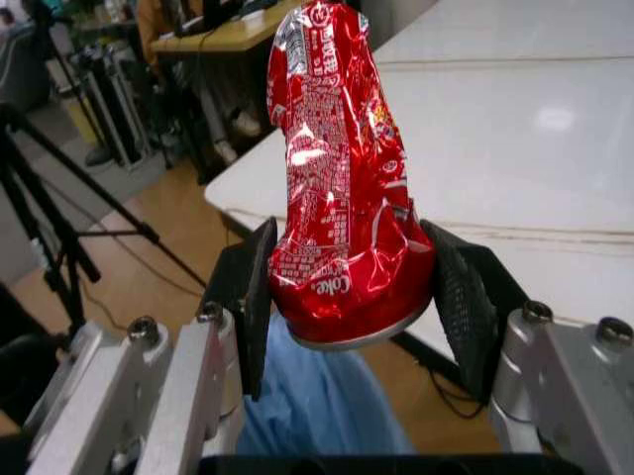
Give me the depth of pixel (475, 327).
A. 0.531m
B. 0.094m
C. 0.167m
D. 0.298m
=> B
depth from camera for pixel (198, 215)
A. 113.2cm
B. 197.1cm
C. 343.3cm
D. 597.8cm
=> B
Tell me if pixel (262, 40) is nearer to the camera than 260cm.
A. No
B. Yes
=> B
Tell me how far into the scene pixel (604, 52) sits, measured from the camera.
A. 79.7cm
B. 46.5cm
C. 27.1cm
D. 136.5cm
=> B
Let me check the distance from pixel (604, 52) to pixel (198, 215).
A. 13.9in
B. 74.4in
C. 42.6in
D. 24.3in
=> B
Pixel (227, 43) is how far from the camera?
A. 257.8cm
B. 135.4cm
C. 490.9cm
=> B
